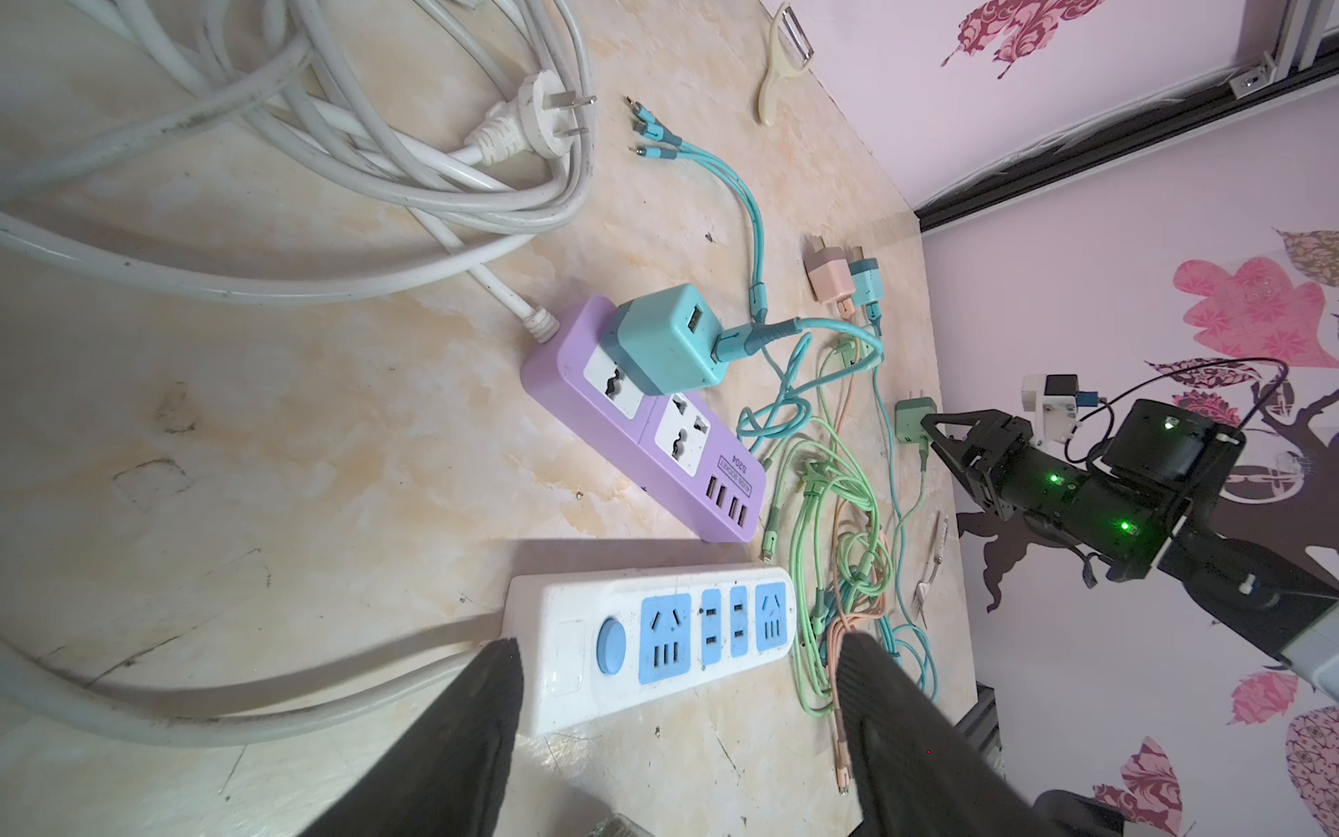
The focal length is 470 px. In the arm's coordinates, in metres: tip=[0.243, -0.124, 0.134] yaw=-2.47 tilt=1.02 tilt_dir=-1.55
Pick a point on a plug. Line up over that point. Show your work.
Plug: at (825, 263)
Where the gripper would land: (439, 610)
Error right in the picture ≈ 0.304 m
Error up in the picture ≈ 0.259 m
Picture right, in the arm's axes = (cos(yaw), sin(yaw)) = (cos(-2.47), sin(-2.47)) = (-0.783, -0.622)
Picture up, in the arm's axes = (-sin(yaw), cos(yaw)) = (0.622, -0.783)
Move = error right × picture right + error up × picture up = 0.304 × (-0.783, -0.622) + 0.259 × (0.622, -0.783) = (-0.077, -0.392) m
New position = tip + move = (0.243, -0.124) + (-0.077, -0.392) = (0.166, -0.516) m
Length of the move = √((-0.077)² + (-0.392)²) = 0.399 m
Already lined up (within 0.02 m)? 0.399 ≥ 0.02, so no
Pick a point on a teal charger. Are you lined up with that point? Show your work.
Teal charger: at (662, 333)
Where the gripper would land: (439, 610)
Error right in the picture ≈ 0.050 m
Error up in the picture ≈ 0.101 m
Picture right, in the arm's axes = (cos(yaw), sin(yaw)) = (cos(-2.47), sin(-2.47)) = (-0.783, -0.622)
Picture up, in the arm's axes = (-sin(yaw), cos(yaw)) = (0.622, -0.783)
Move = error right × picture right + error up × picture up = 0.050 × (-0.783, -0.622) + 0.101 × (0.622, -0.783) = (0.024, -0.110) m
New position = tip + move = (0.243, -0.124) + (0.024, -0.110) = (0.267, -0.234) m
Length of the move = √(0.024² + (-0.110)²) = 0.113 m
Lined up (within 0.02 m)? 0.113 ≥ 0.02, so no
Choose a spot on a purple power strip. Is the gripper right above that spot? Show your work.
Purple power strip: at (713, 498)
Where the gripper would land: (439, 610)
Error right in the picture ≈ 0.129 m
Error up in the picture ≈ 0.045 m
Picture right, in the arm's axes = (cos(yaw), sin(yaw)) = (cos(-2.47), sin(-2.47)) = (-0.783, -0.622)
Picture up, in the arm's axes = (-sin(yaw), cos(yaw)) = (0.622, -0.783)
Move = error right × picture right + error up × picture up = 0.129 × (-0.783, -0.622) + 0.045 × (0.622, -0.783) = (-0.073, -0.115) m
New position = tip + move = (0.243, -0.124) + (-0.073, -0.115) = (0.170, -0.239) m
Length of the move = √((-0.073)² + (-0.115)²) = 0.136 m
Lined up (within 0.02 m)? 0.136 ≥ 0.02, so no
